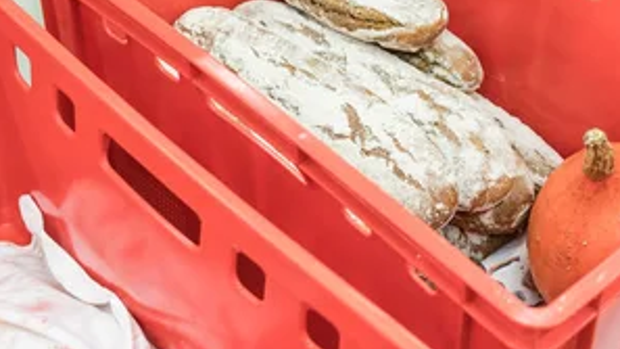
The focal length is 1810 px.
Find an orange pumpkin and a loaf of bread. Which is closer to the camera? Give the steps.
Orange pumpkin: at (598, 207), depth ≈ 148.0 cm
Loaf of bread: at (418, 107), depth ≈ 162.8 cm
Compare the depths: 148.0 < 162.8
Closer: orange pumpkin
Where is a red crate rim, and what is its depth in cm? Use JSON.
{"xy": [387, 210], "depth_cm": 137.3}
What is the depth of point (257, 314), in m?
1.431
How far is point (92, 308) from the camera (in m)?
1.606
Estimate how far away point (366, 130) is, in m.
1.585
